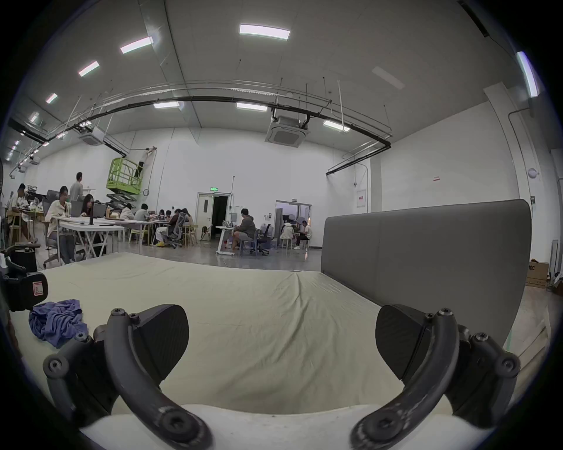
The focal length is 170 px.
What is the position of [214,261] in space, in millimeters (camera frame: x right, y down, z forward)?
(-1507, 818, 3507)

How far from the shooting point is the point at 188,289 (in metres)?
0.766

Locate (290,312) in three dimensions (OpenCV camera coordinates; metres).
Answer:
(0.042, 0.389, 0.678)

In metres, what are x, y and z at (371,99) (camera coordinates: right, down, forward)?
(2.938, -4.120, 3.889)

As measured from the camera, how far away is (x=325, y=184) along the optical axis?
25.522 feet

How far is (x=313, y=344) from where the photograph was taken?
448 millimetres

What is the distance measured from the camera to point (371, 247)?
84.6 centimetres

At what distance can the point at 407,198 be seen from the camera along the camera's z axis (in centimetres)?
562.5

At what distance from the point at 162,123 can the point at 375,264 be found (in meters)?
9.206

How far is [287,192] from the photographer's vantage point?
7388mm

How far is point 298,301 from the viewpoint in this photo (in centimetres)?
79.3

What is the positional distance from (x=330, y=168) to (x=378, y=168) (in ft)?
8.051

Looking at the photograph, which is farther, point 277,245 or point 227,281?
point 277,245

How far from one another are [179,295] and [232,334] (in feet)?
1.276

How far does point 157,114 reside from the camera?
4.867m

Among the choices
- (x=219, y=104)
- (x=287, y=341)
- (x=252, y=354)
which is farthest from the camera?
(x=219, y=104)

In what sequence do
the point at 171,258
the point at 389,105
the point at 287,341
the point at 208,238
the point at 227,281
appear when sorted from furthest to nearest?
the point at 208,238
the point at 389,105
the point at 171,258
the point at 227,281
the point at 287,341

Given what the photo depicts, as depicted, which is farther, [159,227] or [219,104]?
[219,104]

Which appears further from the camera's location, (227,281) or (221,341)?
(227,281)

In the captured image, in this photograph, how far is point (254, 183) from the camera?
278.25 inches

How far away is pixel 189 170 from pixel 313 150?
5892 millimetres

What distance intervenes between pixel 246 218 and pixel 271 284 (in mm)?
3422

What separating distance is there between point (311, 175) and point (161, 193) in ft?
22.888
